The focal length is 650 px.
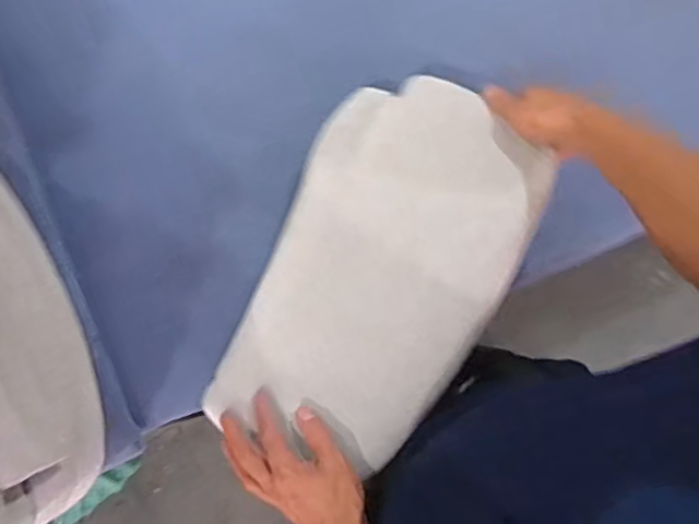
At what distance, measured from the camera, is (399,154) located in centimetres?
69.5

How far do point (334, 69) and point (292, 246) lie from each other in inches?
13.40

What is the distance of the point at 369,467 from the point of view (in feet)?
2.071

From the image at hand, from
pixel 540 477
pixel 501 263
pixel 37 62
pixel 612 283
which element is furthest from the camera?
pixel 612 283

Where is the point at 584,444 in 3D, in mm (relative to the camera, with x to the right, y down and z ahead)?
(179, 139, 501)

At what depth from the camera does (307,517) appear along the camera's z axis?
59.0 centimetres

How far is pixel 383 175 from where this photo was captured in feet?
2.246

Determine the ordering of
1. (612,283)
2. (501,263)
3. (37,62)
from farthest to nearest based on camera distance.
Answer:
(612,283) > (37,62) > (501,263)

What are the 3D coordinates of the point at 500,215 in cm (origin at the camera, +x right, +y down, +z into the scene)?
(15.1, -4.6, 65.5)

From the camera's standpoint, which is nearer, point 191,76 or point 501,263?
point 501,263

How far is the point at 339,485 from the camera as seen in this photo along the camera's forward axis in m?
0.589

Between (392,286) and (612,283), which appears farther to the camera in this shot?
(612,283)

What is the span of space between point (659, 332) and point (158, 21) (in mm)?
1135

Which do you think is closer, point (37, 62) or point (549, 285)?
point (37, 62)

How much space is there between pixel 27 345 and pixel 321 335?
0.900ft

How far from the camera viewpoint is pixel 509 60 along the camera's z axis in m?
0.978

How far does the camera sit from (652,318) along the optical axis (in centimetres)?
137.9

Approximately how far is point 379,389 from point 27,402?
1.043 ft

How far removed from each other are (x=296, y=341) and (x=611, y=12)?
2.427ft

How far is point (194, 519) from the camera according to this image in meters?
1.426

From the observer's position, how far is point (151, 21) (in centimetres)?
84.6

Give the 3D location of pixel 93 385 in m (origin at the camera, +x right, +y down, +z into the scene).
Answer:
(-0.252, 0.122, 0.630)

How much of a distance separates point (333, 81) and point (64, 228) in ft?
1.343
